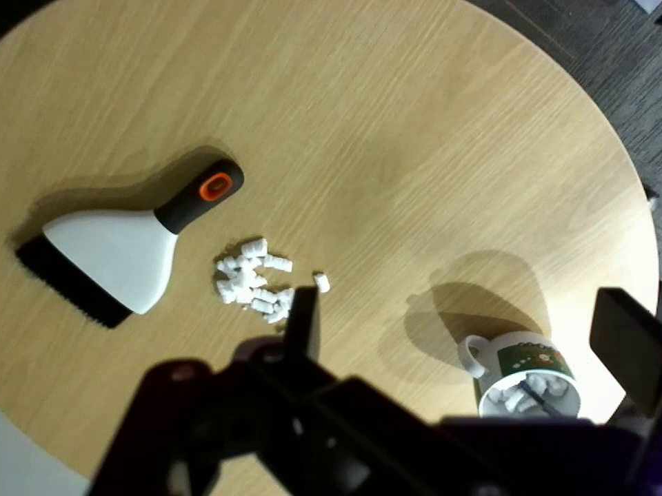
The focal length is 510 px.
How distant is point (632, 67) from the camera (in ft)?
3.634

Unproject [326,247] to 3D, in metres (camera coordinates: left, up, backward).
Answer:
(0.005, 0.000, -0.580)

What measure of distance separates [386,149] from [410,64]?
8.6 centimetres

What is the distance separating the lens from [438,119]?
19.49 inches

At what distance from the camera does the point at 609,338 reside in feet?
0.475

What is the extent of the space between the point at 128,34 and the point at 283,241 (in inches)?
9.97

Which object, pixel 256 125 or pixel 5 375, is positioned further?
pixel 5 375

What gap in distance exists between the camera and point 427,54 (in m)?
0.466

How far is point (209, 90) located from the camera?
503 millimetres

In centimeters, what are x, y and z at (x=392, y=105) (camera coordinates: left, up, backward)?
(-6.1, 13.9, -49.2)

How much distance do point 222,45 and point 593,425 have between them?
18.57 inches

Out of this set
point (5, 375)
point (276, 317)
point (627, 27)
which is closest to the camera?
point (276, 317)

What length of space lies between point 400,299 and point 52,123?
1.381 feet

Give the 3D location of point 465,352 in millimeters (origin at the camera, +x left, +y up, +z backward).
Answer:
(-157, -122, -582)

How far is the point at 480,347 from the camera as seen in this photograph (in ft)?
1.974

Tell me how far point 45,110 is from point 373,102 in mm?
331

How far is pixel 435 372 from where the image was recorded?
671mm

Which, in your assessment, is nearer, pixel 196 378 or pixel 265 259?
pixel 196 378

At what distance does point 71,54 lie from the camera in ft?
1.629

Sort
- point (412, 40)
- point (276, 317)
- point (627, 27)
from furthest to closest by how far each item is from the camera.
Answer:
point (627, 27) > point (276, 317) > point (412, 40)

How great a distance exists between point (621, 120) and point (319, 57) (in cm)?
98.4

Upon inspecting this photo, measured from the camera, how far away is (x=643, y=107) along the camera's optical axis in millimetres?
1144

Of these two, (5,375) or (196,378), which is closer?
(196,378)
